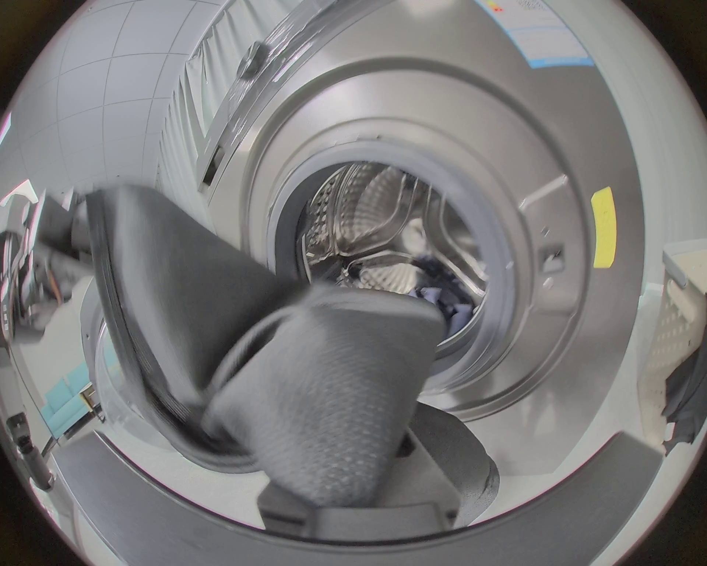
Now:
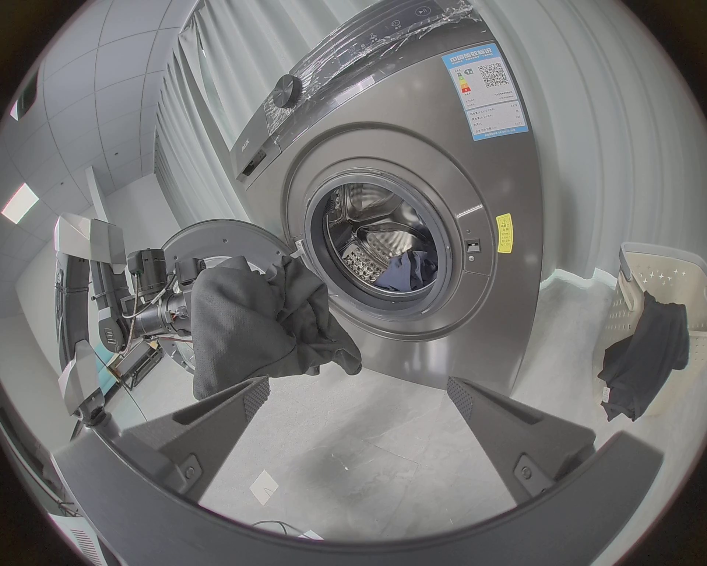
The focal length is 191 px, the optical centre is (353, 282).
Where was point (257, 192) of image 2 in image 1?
[216, 204]
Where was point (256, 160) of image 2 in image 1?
[216, 162]
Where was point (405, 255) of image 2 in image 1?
[414, 294]
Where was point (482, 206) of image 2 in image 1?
[566, 178]
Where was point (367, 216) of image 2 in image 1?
[360, 248]
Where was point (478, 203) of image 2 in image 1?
[559, 175]
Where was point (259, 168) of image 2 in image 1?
[219, 171]
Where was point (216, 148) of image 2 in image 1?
hidden
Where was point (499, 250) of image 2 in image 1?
[596, 263]
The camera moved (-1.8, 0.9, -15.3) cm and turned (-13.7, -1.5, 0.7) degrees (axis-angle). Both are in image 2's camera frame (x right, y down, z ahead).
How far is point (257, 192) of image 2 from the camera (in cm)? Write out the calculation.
In image 1: (216, 204)
Lens distortion: too large to triangulate
Depth ≈ 42.4 cm
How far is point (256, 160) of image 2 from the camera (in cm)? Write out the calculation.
In image 1: (216, 162)
Lens distortion: too large to triangulate
Depth ≈ 35.7 cm
